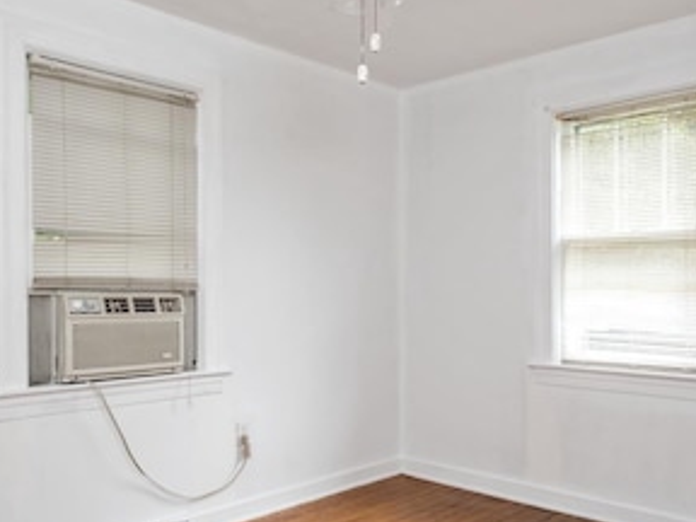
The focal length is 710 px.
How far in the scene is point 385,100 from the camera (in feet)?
15.4

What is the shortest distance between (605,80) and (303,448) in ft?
8.64

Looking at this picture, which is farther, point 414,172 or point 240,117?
point 414,172

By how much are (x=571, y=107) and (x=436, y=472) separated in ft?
7.81

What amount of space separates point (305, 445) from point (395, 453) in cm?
83

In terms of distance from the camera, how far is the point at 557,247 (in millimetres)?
4018

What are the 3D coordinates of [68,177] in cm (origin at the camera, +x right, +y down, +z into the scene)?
(-124, -36, 318)

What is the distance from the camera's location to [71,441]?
3.10m

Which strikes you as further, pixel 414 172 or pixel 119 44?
pixel 414 172

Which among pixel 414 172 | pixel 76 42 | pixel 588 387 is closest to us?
pixel 76 42

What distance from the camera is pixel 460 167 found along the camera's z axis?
4.46 m

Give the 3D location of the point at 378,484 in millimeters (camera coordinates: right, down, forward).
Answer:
(193, 1425, 4411)

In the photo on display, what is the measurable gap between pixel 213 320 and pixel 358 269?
114cm

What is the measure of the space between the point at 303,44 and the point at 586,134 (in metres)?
1.64

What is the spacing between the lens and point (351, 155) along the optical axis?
446 centimetres

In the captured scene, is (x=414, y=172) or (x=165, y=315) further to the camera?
(x=414, y=172)

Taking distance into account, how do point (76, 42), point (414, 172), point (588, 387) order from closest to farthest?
point (76, 42), point (588, 387), point (414, 172)

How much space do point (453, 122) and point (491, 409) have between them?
181 cm

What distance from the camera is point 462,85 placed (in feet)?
14.7

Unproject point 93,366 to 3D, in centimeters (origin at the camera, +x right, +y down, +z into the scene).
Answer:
(-114, 48, 316)

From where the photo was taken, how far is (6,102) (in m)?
2.98

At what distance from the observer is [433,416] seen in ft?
14.9

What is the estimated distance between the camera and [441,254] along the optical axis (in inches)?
179
